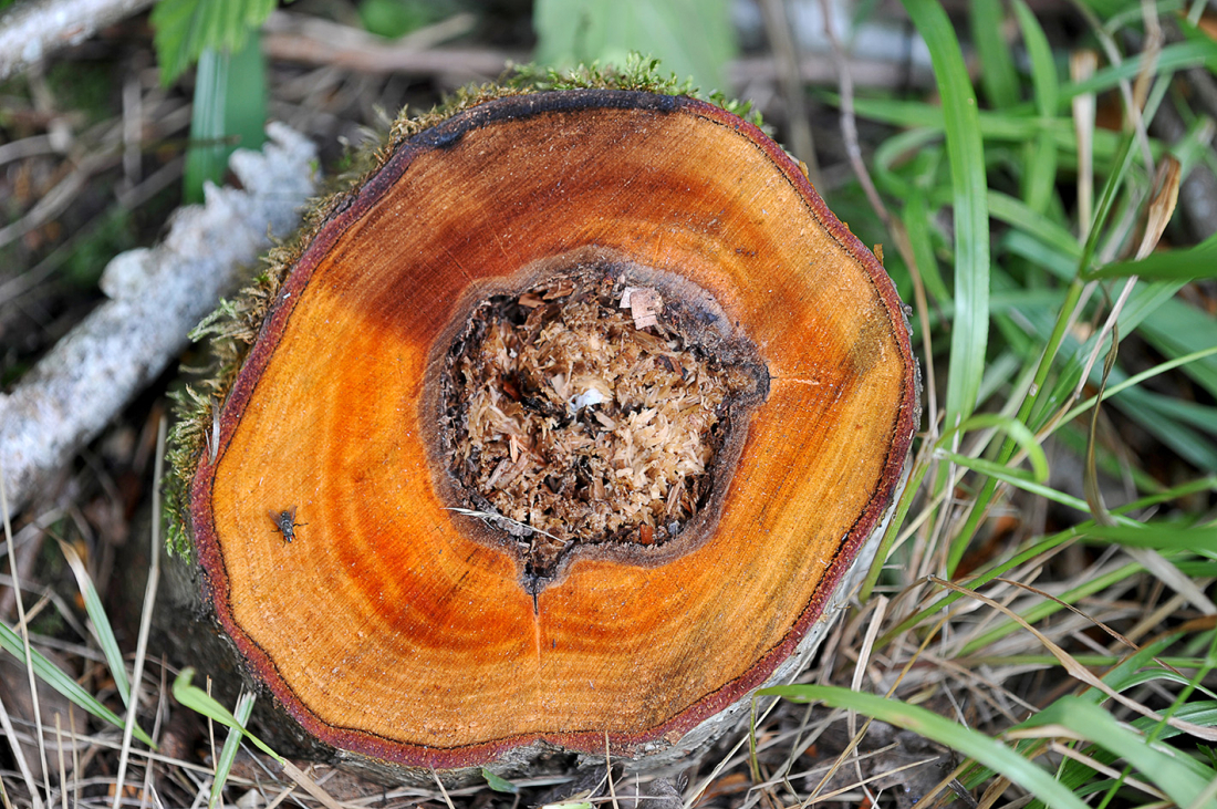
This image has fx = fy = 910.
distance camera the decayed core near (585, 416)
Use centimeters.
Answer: Roughly 23.7 centimeters.
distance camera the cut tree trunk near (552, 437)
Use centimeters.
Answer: Roughly 23.6 centimeters.
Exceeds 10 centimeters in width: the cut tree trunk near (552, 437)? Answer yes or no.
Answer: Yes.
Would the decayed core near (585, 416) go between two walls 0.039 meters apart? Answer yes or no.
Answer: No.
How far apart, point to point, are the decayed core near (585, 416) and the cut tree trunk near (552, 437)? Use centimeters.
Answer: I'd say 1.0 centimeters.
